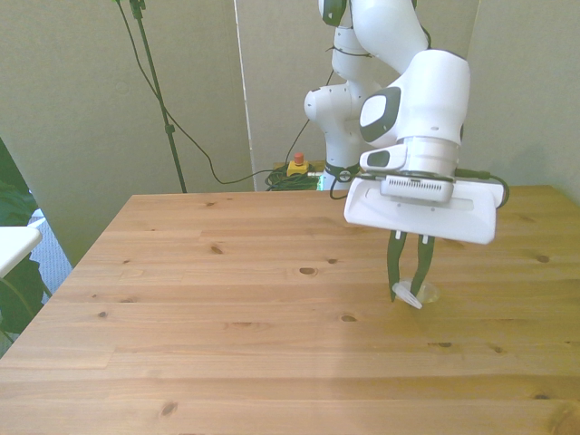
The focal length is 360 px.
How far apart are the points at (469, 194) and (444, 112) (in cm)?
11.0
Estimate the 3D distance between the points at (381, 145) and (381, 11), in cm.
24.2
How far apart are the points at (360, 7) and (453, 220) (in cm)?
41.6
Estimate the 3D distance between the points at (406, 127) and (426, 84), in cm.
5.8
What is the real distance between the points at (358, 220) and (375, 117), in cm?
15.5
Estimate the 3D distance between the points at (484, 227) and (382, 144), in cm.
19.7
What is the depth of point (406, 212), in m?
0.491
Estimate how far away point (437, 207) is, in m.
0.474
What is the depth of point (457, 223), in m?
0.462
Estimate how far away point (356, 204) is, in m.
0.522
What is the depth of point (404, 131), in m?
0.486
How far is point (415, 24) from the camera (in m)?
0.626
